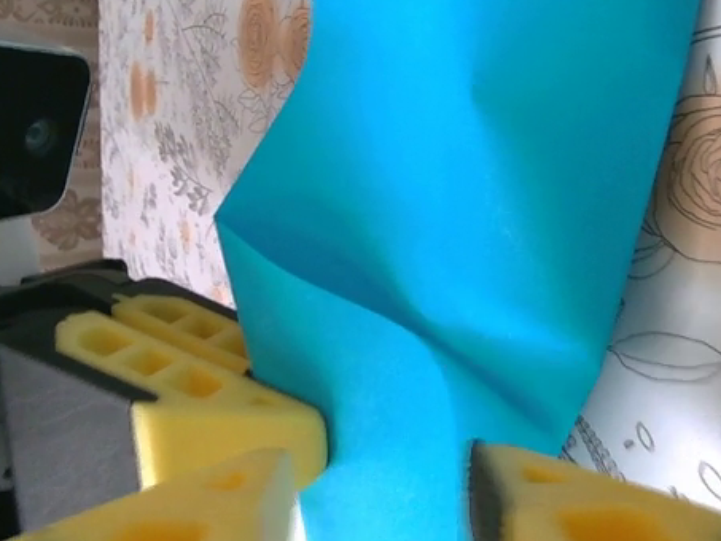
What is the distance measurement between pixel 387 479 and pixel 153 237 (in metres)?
0.32

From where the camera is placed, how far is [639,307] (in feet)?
0.35

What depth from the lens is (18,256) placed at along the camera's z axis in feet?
0.56

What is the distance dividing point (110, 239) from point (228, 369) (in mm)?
457

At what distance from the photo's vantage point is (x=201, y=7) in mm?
290

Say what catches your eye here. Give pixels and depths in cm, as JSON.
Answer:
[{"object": "sheet", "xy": [498, 94], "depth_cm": 9.8}]

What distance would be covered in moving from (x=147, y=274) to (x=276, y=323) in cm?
33.3

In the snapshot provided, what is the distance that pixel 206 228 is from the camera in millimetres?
314

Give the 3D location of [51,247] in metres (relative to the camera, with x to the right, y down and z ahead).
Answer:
(-0.322, -0.025, 0.653)

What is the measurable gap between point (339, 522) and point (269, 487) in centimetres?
6.1

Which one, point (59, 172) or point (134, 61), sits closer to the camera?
point (59, 172)

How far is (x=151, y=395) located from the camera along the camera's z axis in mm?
123

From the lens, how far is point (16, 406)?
5.01 inches

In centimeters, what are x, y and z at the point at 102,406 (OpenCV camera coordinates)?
(-4.9, 2.6, 12.0)

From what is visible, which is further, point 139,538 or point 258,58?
point 258,58

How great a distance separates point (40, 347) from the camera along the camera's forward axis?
0.422 feet

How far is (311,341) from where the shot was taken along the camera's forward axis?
5.13 inches
